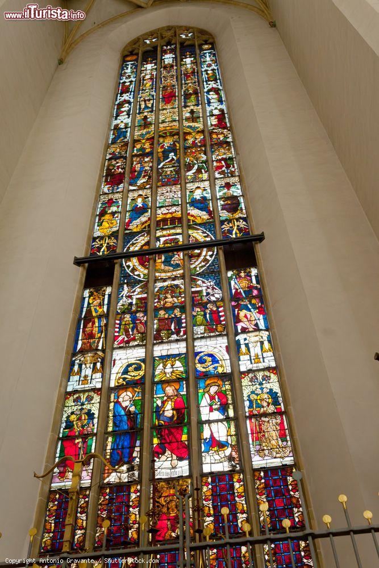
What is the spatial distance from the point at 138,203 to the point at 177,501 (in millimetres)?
4993

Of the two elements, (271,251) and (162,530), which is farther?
(271,251)

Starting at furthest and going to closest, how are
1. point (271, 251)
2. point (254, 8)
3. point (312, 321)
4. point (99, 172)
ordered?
1. point (254, 8)
2. point (99, 172)
3. point (271, 251)
4. point (312, 321)

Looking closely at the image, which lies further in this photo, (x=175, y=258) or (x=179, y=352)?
(x=175, y=258)

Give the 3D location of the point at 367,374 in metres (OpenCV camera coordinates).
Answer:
(1.75, 0.89, 5.37)

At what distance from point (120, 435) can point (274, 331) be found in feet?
6.96

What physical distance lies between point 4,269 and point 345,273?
4.27 m

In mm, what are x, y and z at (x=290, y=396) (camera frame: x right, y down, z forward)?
(1062, 1191, 5785)

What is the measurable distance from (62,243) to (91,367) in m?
2.00

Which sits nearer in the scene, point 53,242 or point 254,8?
point 53,242

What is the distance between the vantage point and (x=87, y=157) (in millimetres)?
9195

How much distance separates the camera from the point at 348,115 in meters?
7.20

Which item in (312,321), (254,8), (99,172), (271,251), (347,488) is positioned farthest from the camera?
(254,8)

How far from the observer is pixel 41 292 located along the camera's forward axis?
6715 mm

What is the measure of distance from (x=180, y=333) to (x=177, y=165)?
3.79m

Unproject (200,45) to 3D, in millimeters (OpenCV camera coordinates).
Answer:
(248, -5478, 12594)

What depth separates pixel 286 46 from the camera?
10.6m

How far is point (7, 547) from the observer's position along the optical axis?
15.6 ft

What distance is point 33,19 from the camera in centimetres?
1057

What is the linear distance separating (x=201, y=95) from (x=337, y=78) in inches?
157

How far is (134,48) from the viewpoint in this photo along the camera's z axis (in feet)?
42.2

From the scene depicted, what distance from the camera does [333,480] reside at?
4.89m

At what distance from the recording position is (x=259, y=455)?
5.42 metres
